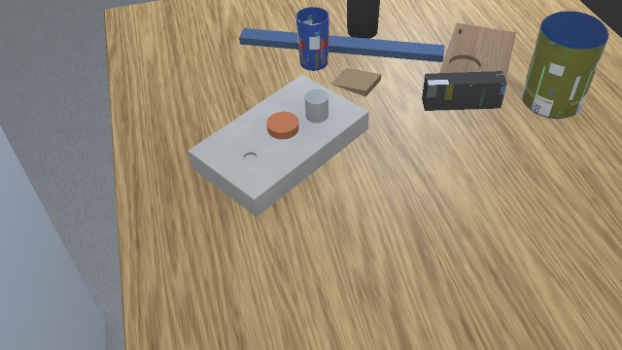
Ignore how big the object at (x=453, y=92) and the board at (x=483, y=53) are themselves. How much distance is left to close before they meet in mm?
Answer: 6 millimeters
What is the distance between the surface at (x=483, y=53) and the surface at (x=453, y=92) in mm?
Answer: 114 millimeters
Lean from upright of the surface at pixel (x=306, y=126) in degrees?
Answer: 89 degrees
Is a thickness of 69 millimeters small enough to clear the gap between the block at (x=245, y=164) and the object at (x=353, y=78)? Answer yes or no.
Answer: No
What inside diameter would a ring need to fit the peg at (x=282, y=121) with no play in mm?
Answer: 37 millimeters
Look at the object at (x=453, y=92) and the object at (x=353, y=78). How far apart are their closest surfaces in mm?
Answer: 64 millimeters
